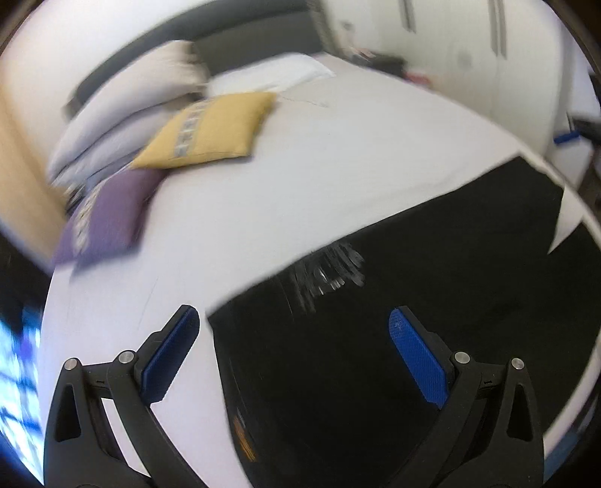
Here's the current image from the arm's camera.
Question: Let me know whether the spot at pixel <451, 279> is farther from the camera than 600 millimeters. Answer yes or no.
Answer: no

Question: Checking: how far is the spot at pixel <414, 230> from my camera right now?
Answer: 321 millimeters

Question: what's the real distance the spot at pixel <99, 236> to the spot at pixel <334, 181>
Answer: 554 millimeters

